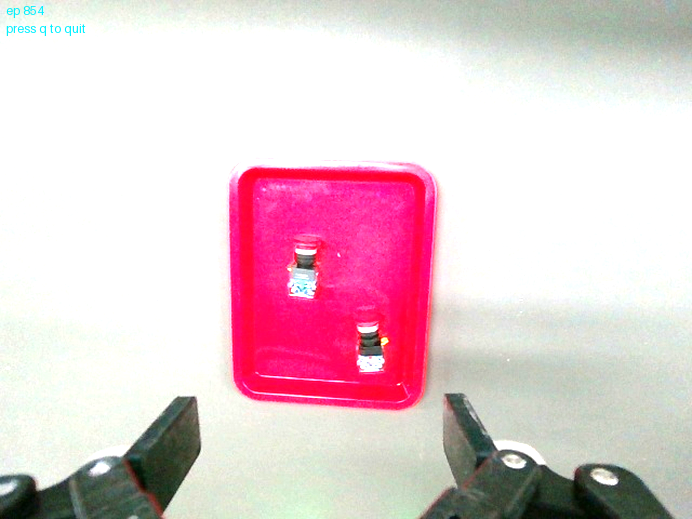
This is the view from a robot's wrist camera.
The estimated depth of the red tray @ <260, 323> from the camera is 59.6 cm.
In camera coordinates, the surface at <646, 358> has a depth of 56.1 cm.
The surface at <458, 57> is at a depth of 51.2 cm.
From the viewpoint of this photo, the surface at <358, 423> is 61.3 cm away.
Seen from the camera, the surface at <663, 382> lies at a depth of 56.5 cm.
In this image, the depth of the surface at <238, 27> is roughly 52.7 cm.
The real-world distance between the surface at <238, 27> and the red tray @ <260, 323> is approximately 39.1 cm.
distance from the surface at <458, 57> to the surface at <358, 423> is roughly 51.2 cm
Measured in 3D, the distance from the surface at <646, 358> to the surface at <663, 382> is 4.3 cm.
